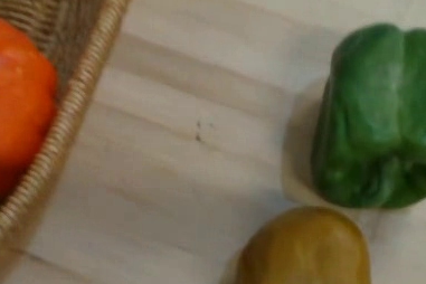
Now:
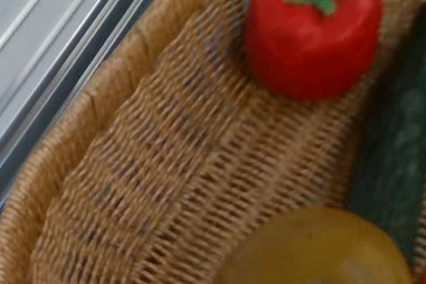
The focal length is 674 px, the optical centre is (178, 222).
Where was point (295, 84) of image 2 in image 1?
out of view
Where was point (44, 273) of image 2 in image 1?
out of view
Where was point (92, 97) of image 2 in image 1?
out of view
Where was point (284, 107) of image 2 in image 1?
out of view
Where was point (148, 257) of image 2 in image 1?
out of view
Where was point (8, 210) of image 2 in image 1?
out of view
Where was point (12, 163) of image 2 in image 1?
out of view
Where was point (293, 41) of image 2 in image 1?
out of view
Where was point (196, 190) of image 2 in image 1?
out of view
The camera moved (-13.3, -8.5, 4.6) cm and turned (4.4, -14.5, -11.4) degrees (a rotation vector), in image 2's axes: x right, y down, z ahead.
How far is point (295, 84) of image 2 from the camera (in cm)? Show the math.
Match in image 1: out of view, so can't triangulate
Depth by eye: about 35.4 cm
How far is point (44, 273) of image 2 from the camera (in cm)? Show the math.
Match in image 1: out of view, so can't triangulate
Depth by eye: about 31.8 cm
